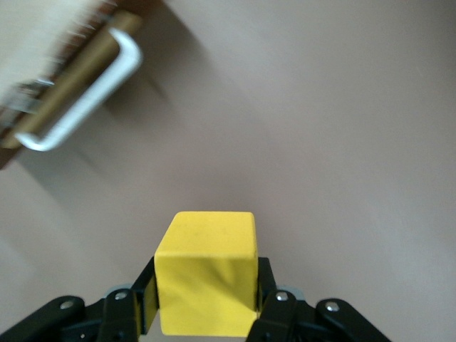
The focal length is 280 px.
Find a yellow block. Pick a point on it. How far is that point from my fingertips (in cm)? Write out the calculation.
Where the fingertips would meet: at (211, 272), depth ≈ 16.4 cm
Yellow block: at (206, 254), depth ≈ 13.0 cm
Forward = object depth - fingertip depth = 13.0 - 16.4 = -3.4 cm
Right of the fingertips ≈ 0.0 cm
Down from the fingertips ≈ -2.1 cm
Total distance = √(forward² + right² + down²) = √((-3.4)² + 0.0² + (-2.1)²) = 4.0 cm
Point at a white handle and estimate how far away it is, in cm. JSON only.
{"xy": [129, 60], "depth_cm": 27.4}
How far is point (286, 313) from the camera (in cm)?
10.4
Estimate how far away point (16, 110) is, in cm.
27.9
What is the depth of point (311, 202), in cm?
44.0
